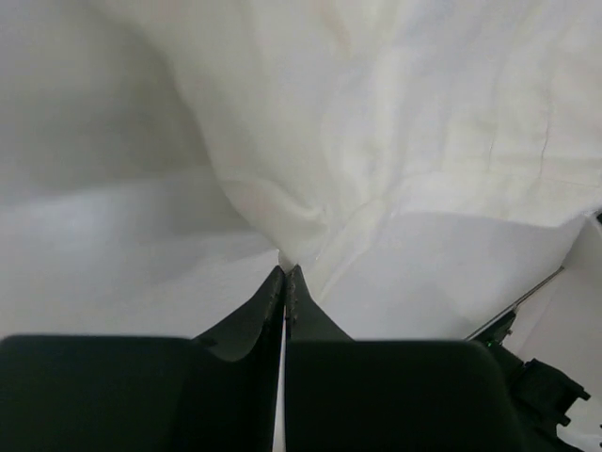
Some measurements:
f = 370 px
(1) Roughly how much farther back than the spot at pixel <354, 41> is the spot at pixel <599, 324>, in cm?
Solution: The depth of the spot at pixel <599, 324> exceeds that of the spot at pixel <354, 41> by 52 cm.
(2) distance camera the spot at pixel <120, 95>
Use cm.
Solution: The spot at pixel <120, 95> lies at roughly 14 cm from the camera.
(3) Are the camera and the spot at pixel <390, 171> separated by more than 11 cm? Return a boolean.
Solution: True
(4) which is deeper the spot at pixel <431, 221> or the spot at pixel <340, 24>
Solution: Of the spot at pixel <431, 221> and the spot at pixel <340, 24>, the camera is farther from the spot at pixel <431, 221>.
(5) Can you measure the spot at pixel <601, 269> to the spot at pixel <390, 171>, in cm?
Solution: The direct distance between the spot at pixel <601, 269> and the spot at pixel <390, 171> works out to 66 cm.
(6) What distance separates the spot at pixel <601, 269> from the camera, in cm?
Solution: The camera is separated from the spot at pixel <601, 269> by 69 cm.
